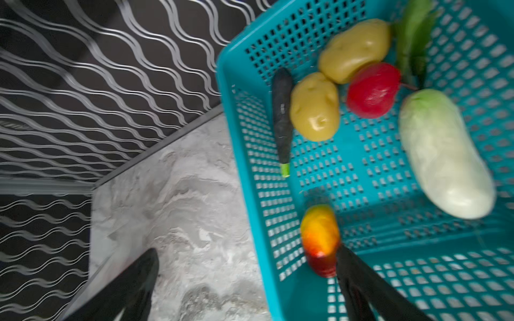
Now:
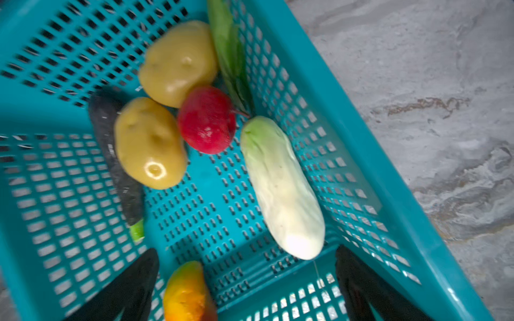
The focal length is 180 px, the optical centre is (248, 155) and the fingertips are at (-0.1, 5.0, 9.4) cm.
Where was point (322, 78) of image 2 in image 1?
out of view
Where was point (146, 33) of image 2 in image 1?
[329, 29]
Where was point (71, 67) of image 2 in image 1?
[276, 50]
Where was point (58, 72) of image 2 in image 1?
[268, 53]
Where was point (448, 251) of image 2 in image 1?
out of view
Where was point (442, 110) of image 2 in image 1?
out of view
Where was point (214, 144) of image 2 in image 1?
[376, 108]
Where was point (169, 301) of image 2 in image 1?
[311, 221]
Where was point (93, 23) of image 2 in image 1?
[304, 20]
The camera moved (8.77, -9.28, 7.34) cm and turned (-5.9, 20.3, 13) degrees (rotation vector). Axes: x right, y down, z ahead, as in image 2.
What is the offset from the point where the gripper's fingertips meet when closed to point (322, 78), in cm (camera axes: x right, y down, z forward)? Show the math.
In image 1: out of view, so can't triangulate
Depth ≈ 9.7 cm
Right of the camera ≈ 4.1 cm
Down from the camera ≈ -3.9 cm
From the fingertips = (right, down, depth) - fingertips = (4.1, -3.9, 9.7) - (-0.1, 5.0, 9.4) = (4.2, -8.9, 0.3) cm
Between the fingers? no
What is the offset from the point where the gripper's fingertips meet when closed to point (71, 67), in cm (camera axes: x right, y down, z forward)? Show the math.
In image 1: (276, 50)
Lens distortion: small
Corrected for the turn = (276, 50) rotated by (5.9, -20.3, -13) degrees = (182, 23)
Shift in x = 182 - 71 = 111 px
Pixels from centre = 182 - 248 = -66 px
Depth = (focal length * move right - pixels from centre * move ahead) / shift = (180 * 8.77 - (-66) * 7.34) / 111 = (1578.6 - (-484.44)) / 111 = 2063.04 / 111 = 18.6 cm
Right of the camera ≈ -18.4 cm
Down from the camera ≈ -8.6 cm
From the fingertips = (right, down, depth) - fingertips = (-18.4, -8.6, 18.6) - (-0.1, 5.0, 9.4) = (-18.3, -13.6, 9.2) cm
Between the fingers? no
